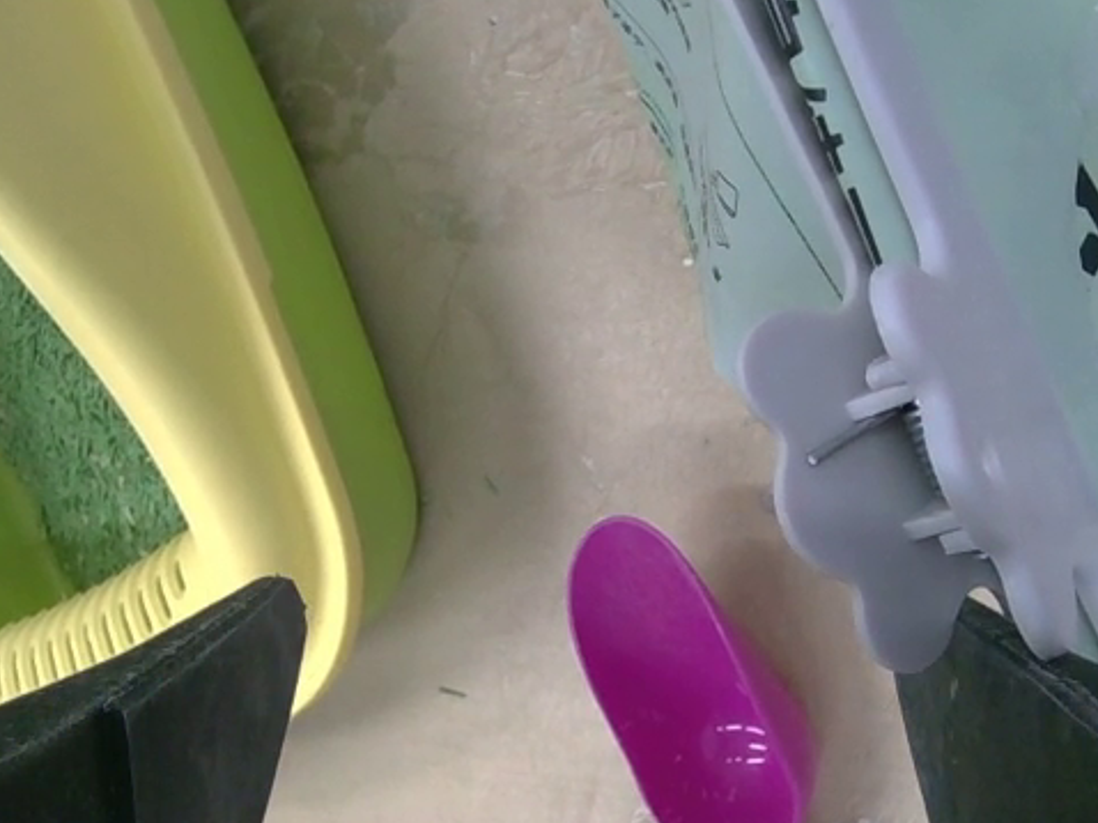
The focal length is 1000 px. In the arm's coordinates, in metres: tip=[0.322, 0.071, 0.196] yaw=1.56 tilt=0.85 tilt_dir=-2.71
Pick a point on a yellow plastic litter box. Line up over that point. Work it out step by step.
Yellow plastic litter box: pixel (47, 44)
Going straight down, the gripper lands at: (858, 457)
Error right in the picture ≈ -0.213 m
Error up in the picture ≈ 0.123 m
Picture right, in the arm's axes = (cos(yaw), sin(yaw)) = (cos(1.56), sin(1.56)) = (0.011, 1.000)
Picture up, in the arm's axes = (-sin(yaw), cos(yaw)) = (-1.000, 0.011)
Move = error right * picture right + error up * picture up = -0.213 * (0.011, 1.000) + 0.123 * (-1.000, 0.011) = (-0.125, -0.212) m
Target = tip + move = (0.322, 0.071) + (-0.125, -0.212) = (0.197, -0.141) m
Distance to move = sqrt((-0.125)^2 + (-0.212)^2) = 0.246 m
Lined up before the move (within 0.02 m)? 0.246 >= 0.02, so no
